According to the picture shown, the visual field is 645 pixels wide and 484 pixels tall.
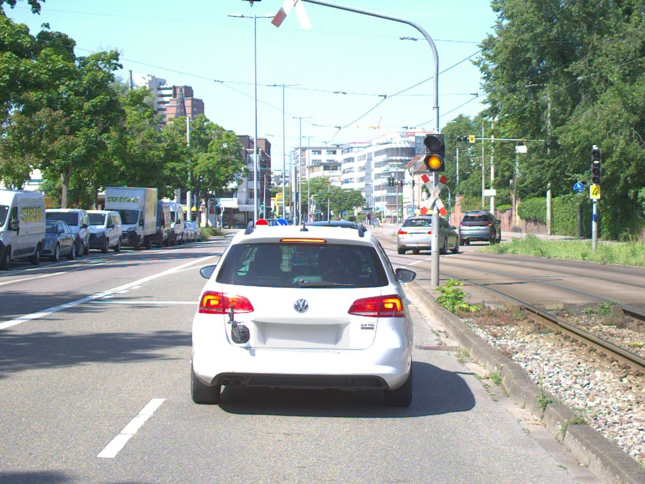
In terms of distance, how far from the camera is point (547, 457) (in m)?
9.51

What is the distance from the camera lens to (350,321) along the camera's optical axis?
10721mm

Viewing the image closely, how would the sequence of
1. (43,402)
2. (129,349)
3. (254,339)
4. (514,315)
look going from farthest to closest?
1. (514,315)
2. (129,349)
3. (43,402)
4. (254,339)

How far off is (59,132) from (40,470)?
5566 cm

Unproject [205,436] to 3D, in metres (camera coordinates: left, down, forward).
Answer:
(0.80, 1.33, 10.14)

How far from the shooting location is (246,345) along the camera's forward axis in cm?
1066

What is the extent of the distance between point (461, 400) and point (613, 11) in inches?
2351

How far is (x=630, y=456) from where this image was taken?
869cm

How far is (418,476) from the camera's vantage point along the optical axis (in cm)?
859

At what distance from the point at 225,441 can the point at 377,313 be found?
5.28ft

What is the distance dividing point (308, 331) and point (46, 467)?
2611mm

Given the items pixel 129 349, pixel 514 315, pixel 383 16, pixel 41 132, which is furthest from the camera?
pixel 41 132

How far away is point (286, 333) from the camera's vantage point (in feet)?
35.3

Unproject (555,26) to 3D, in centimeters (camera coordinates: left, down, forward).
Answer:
(-1104, -1013, 6949)

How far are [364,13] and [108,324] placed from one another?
11.7 meters

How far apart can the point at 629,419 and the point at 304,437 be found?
2.56m

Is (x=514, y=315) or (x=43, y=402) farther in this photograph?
(x=514, y=315)

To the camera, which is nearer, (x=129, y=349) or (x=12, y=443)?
(x=12, y=443)

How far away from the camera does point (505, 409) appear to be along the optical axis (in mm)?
11792

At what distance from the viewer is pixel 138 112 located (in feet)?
243

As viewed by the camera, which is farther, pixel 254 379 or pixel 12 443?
pixel 254 379

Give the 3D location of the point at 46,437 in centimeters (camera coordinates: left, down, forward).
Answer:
(188, 132, 1003)

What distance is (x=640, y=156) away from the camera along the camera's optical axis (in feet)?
218
